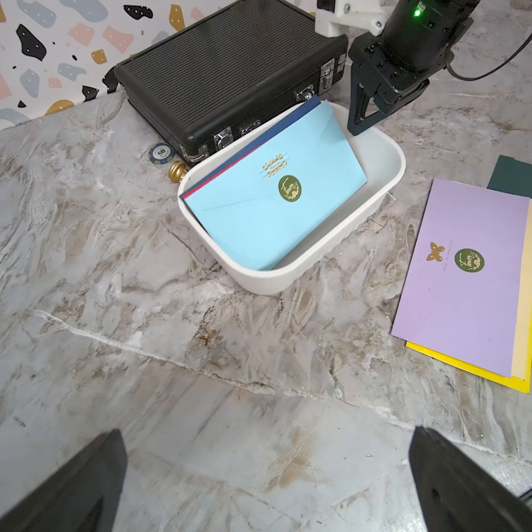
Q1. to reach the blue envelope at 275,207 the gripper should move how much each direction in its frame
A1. Shift 9 millimetres to the right, 3 millimetres up and 265 millimetres forward.

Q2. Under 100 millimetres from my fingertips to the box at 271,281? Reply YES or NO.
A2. NO

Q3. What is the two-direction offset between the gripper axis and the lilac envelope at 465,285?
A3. The alignment correction needed for the lilac envelope at 465,285 in the gripper's own frame is 223 millimetres to the right and 71 millimetres down.

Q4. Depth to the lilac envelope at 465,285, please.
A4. Roughly 336 millimetres.

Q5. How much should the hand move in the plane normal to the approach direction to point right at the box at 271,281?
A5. The alignment correction needed for the box at 271,281 in the gripper frame is 4 millimetres to the right and 54 millimetres down.

